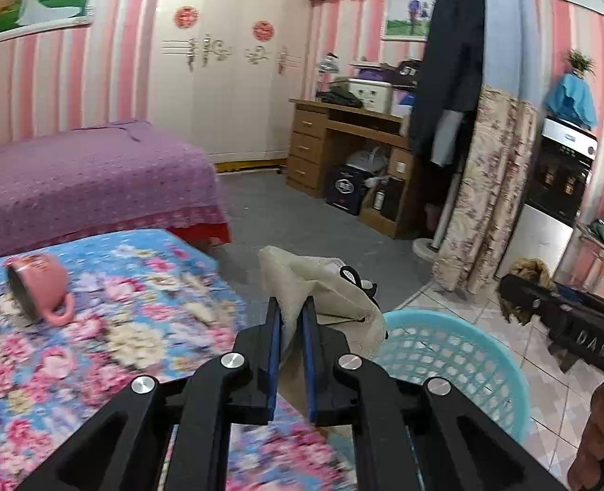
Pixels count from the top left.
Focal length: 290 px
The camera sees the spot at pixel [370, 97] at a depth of 1.9 metres.
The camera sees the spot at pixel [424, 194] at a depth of 1.7 metres.
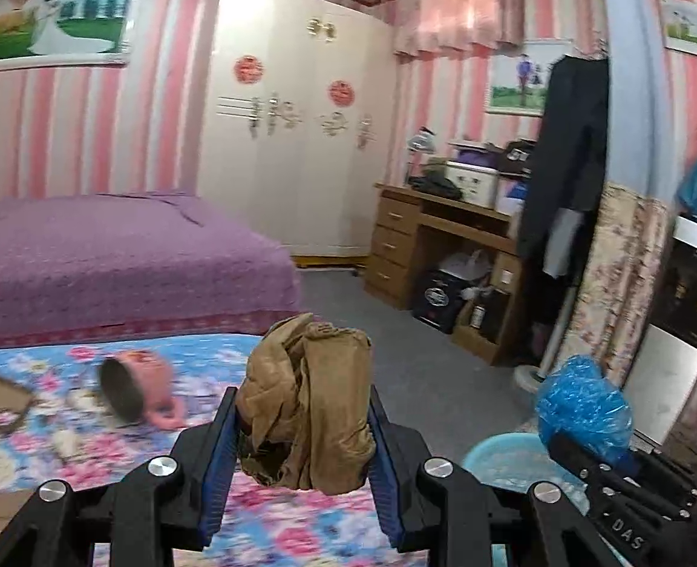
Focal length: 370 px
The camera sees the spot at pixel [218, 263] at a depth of 1.1 metres.
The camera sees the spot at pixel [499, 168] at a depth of 2.0 metres.
